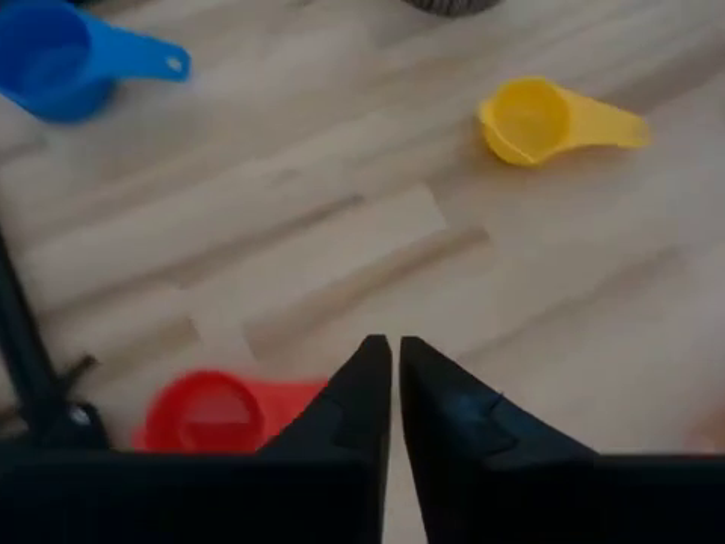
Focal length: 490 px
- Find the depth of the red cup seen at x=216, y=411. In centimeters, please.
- I'd say 33.0 centimeters.
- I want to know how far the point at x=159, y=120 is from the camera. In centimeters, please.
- 38.5 centimeters from the camera.
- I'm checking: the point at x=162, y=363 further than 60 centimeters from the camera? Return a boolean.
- False
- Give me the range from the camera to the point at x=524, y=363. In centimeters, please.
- It's 37.0 centimeters away.
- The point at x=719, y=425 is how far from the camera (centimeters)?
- 37.3 centimeters or so.
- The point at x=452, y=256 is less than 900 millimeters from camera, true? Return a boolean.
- True
